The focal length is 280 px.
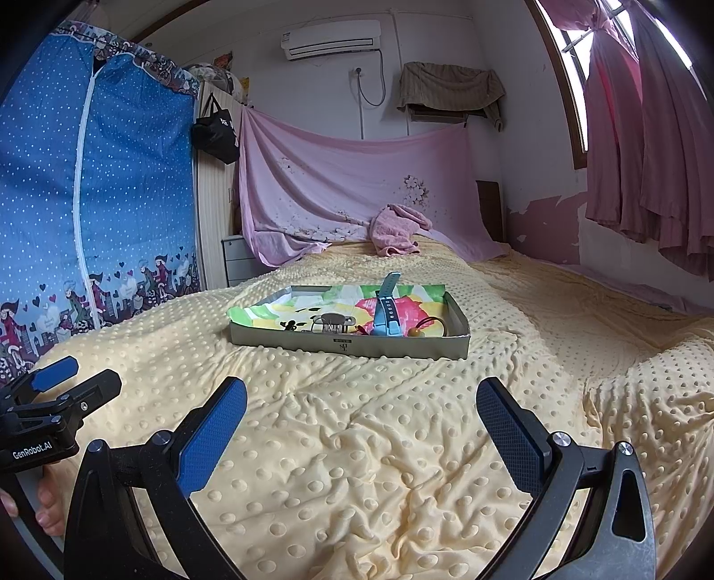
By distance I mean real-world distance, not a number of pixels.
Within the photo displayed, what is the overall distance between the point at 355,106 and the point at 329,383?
2.093m

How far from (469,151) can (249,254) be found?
169.7cm

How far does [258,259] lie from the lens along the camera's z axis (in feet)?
4.941

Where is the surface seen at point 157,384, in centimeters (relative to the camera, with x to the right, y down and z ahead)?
(-24.2, 10.0, 25.2)

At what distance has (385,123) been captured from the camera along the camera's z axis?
5.642 feet

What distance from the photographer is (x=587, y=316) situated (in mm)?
550

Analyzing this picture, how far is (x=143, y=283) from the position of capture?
2.726 feet

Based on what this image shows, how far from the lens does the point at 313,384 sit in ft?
0.958

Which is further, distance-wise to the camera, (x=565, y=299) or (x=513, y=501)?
(x=565, y=299)

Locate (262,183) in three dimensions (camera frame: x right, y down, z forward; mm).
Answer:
(-644, -782, 1627)

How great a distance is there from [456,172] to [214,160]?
5.361ft

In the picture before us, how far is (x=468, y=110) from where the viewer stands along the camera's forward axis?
5.073ft

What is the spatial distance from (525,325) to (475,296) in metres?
0.174

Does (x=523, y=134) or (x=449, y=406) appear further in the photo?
(x=523, y=134)

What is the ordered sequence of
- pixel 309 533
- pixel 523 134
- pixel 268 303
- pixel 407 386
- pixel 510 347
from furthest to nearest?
pixel 523 134
pixel 268 303
pixel 510 347
pixel 407 386
pixel 309 533

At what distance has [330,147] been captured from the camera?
5.719 ft

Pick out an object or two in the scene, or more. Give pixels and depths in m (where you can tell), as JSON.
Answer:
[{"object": "blue fabric wardrobe", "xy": [89, 178]}, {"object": "draped pink sheet", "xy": [347, 188], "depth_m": 1.754}, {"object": "blue watch band", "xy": [384, 307]}, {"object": "pink towel", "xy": [397, 229], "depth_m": 1.409}, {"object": "yellow bead", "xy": [414, 332]}, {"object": "shallow grey box tray", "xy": [347, 345], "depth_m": 0.348}]

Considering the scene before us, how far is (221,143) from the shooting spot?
3.852 feet
